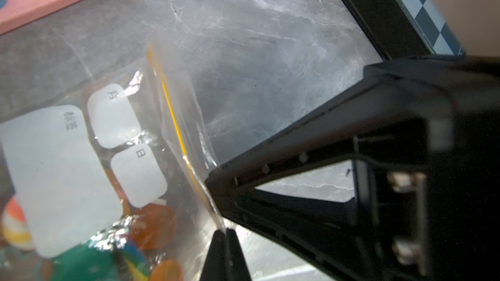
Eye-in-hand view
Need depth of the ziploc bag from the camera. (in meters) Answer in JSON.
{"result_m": 0.086}

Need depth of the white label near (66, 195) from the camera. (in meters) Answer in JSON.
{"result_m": 0.088}

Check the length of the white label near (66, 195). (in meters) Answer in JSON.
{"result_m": 0.058}

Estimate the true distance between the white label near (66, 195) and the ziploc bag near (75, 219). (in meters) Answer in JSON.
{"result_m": 0.010}

